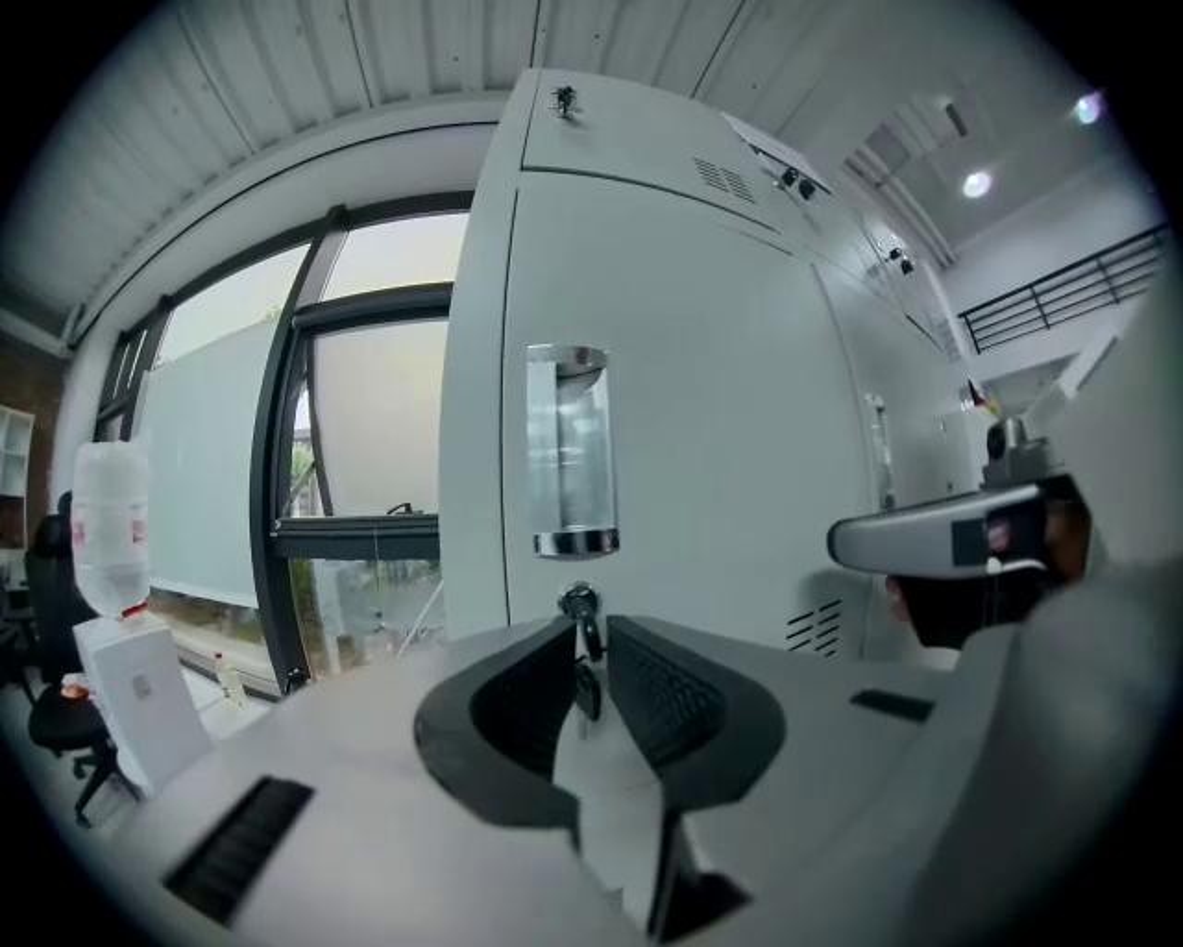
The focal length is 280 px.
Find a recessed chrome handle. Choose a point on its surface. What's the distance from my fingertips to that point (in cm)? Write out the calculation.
Where the fingertips would meet: pixel (606, 605), depth ≈ 11.0 cm
Recessed chrome handle: pixel (566, 452), depth ≈ 13.4 cm
Forward = object depth - fingertip depth = 13.4 - 11.0 = 2.4 cm
Right of the fingertips ≈ -1.8 cm
Down from the fingertips ≈ -6.6 cm
Distance = √(forward² + right² + down²) = √(2.4² + (-1.8)² + (-6.6)²) = 7.2 cm
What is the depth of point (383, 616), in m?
0.946
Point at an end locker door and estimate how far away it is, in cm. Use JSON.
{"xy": [703, 428], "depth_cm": 15.0}
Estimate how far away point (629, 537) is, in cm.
13.6
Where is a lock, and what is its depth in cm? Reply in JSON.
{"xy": [577, 602], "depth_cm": 12.3}
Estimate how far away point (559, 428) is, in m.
0.134
